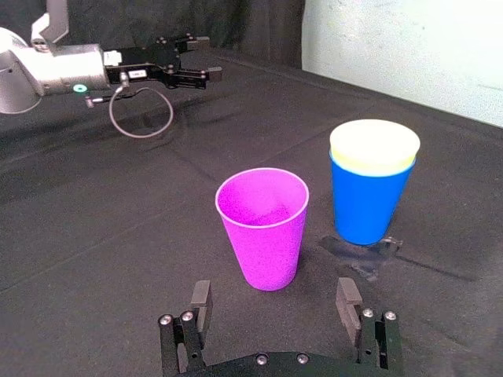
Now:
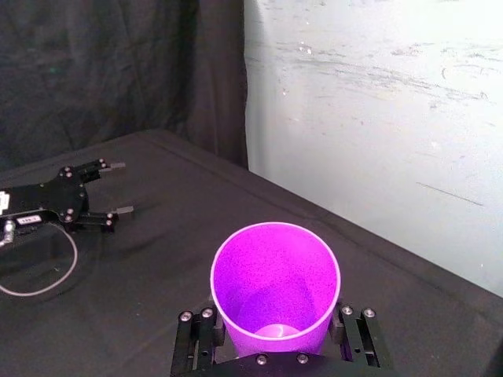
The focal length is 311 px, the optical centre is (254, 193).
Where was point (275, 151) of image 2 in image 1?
[326, 73]
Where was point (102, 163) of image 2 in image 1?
[189, 36]
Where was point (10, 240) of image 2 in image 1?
[127, 85]
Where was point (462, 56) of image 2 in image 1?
out of view
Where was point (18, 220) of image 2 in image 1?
[129, 73]
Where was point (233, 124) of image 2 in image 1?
[288, 42]
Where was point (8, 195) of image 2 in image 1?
[119, 53]
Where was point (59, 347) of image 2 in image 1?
[170, 174]
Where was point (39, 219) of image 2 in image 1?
[145, 74]
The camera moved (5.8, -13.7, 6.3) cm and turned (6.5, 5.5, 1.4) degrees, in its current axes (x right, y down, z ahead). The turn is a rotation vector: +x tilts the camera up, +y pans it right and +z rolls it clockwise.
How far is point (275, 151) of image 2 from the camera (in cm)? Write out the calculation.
In image 1: (326, 73)
Lens distortion: small
With the camera's turn undone = (326, 73) rotated by (-6.5, -5.5, -1.4) degrees = (291, 112)
Parallax in y = 112 - 151 = -39 px
Pixels from centre = 112 - 193 = -81 px
Depth = (focal length * move down - pixels from centre * move ahead) / parallax = (311 * (-13.7) - (-81) * 6.3) / (-39) = (-4260.7 - (-510.3)) / (-39) = -3750.4 / (-39) = 96.2 cm
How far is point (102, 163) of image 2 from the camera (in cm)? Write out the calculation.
In image 1: (189, 36)
Lens distortion: small
With the camera's turn undone = (189, 36) rotated by (-6.5, -5.5, -1.4) degrees = (158, 77)
Parallax in y = 77 - 163 = -86 px
Pixels from centre = 77 - 193 = -116 px
Depth = (focal length * move down - pixels from centre * move ahead) / parallax = (311 * (-13.7) - (-116) * 6.3) / (-86) = (-4260.7 - (-730.8)) / (-86) = -3529.9 / (-86) = 41.0 cm
